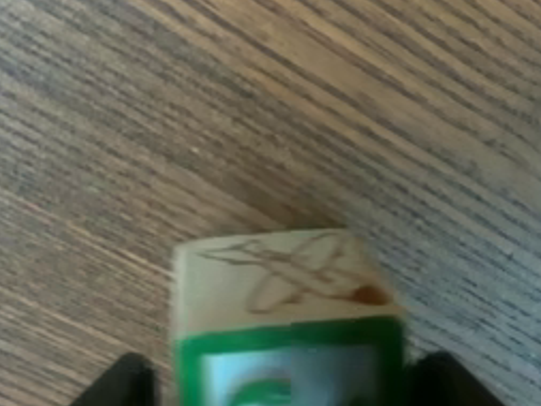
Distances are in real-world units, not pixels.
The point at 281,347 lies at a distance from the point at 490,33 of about 0.061 m.
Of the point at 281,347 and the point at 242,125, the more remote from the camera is the point at 242,125.
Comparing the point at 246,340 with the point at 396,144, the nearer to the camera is the point at 246,340.
